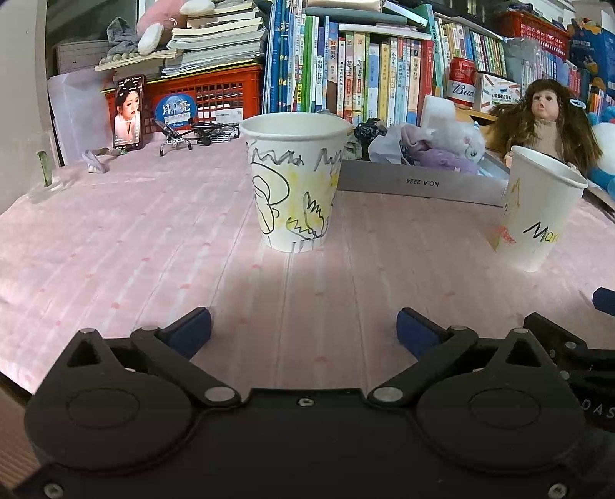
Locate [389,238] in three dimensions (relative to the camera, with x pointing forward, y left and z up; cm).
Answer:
(23.1, -6.9, 0.3)

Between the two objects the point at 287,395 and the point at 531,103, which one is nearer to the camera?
the point at 287,395

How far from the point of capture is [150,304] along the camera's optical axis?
0.161 metres

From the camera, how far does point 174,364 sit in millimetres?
69

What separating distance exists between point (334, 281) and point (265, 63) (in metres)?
0.511

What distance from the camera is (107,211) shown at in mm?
265

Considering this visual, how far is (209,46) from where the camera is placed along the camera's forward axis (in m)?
0.450

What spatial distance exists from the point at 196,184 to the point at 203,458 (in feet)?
1.042

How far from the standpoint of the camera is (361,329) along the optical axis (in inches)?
6.07

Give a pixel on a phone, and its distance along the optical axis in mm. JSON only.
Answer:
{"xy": [129, 111], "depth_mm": 470}

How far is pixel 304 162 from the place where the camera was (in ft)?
0.553

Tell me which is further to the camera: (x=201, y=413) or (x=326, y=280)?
(x=326, y=280)

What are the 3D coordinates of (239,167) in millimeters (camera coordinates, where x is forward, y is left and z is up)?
(362, 87, 98)

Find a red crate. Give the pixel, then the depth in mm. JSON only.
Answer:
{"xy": [227, 92], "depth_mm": 516}

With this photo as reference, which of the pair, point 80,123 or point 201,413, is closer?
point 201,413

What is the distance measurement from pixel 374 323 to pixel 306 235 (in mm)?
81

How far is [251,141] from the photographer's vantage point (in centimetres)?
16.8

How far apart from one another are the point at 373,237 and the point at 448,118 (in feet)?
0.827

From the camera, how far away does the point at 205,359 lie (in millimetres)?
134
